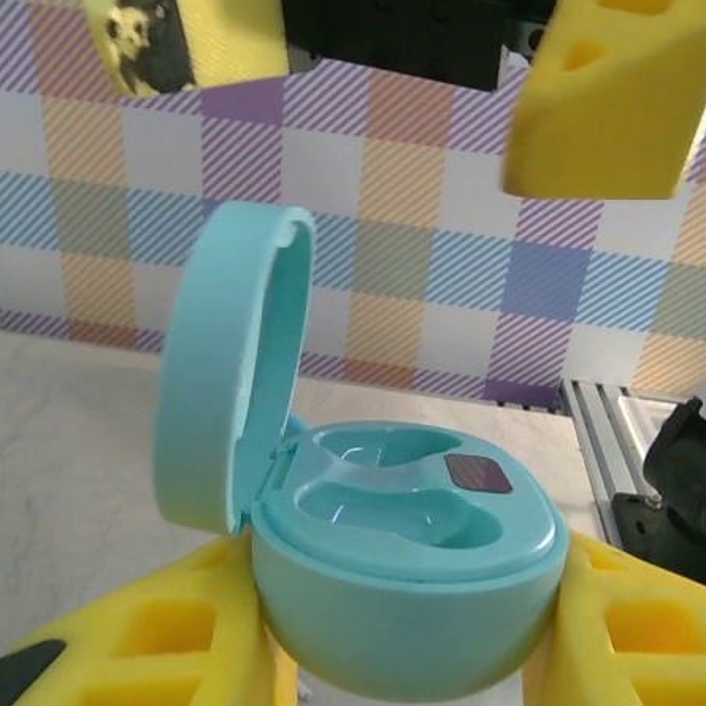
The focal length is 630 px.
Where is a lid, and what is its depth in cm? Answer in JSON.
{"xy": [235, 335], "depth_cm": 5.7}
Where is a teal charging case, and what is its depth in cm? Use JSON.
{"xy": [411, 546], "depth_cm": 6.3}
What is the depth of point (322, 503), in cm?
7.5
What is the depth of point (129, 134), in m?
0.672
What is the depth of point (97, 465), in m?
0.520
